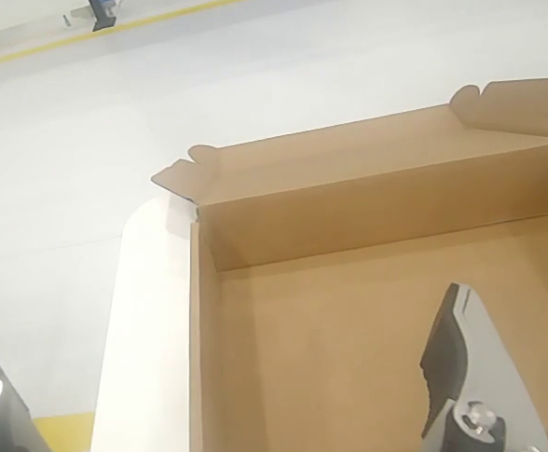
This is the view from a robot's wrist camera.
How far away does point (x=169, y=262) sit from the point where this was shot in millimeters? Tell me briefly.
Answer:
Close to 436 mm.
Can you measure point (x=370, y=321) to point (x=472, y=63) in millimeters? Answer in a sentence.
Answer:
It comes to 1895 mm.
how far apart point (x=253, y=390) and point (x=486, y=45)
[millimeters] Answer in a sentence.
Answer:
That's roughly 2137 mm.
